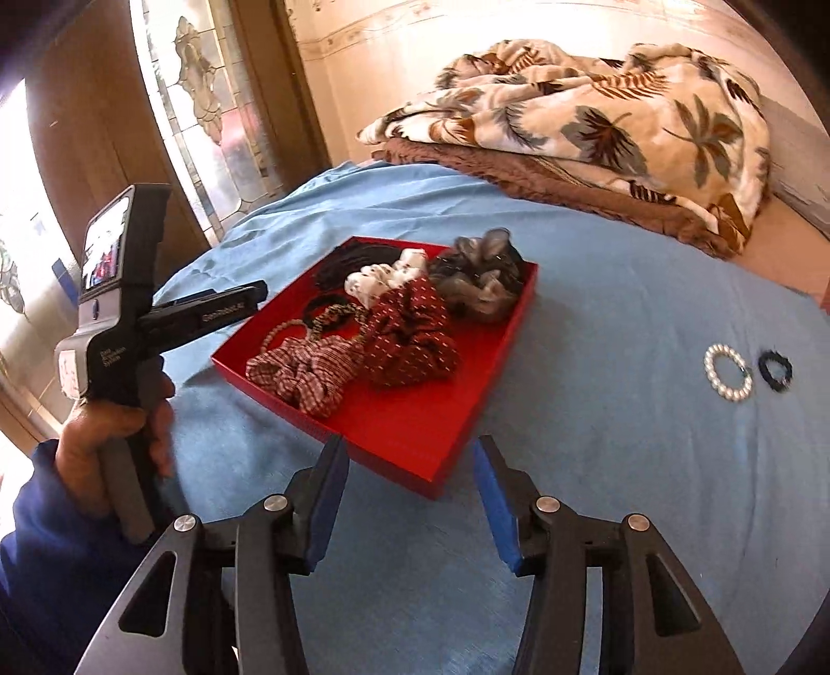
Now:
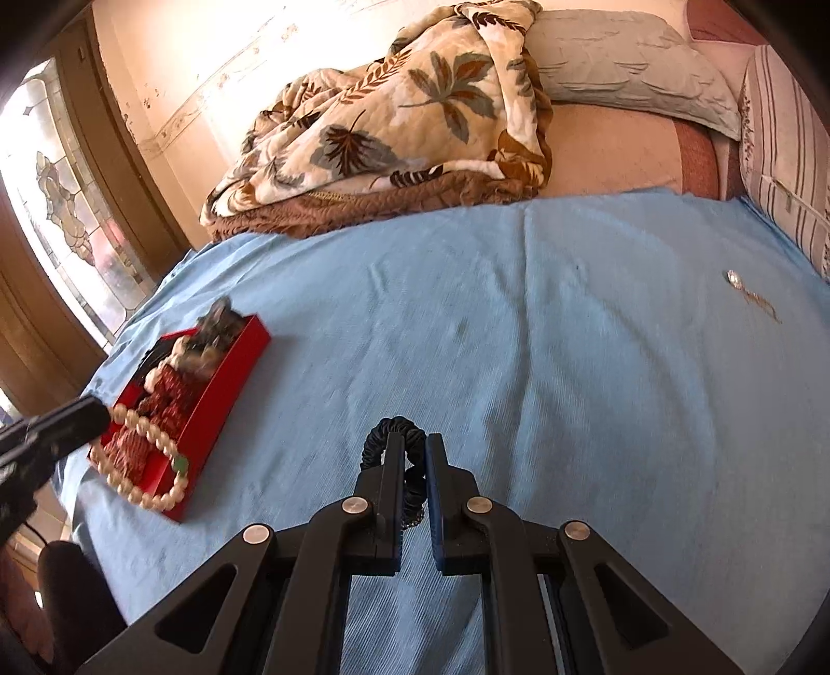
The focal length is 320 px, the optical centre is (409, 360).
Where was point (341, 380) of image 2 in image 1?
[641, 374]
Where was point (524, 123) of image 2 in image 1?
[751, 201]
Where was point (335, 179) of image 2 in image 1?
[579, 159]
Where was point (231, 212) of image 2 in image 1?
[431, 138]
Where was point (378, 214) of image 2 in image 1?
[603, 210]
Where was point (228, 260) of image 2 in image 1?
[416, 185]
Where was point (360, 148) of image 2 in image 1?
[618, 145]
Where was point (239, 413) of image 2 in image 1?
[522, 370]
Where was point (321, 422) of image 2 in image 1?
[634, 411]
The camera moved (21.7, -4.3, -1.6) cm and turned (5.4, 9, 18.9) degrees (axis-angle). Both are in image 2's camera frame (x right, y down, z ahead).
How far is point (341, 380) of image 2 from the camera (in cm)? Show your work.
In image 1: (641, 374)
Lens distortion: too large to triangulate
Depth ≈ 26.6 cm
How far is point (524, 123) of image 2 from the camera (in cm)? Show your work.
In image 1: (751, 201)
Lens distortion: too large to triangulate
Depth ≈ 32.4 cm
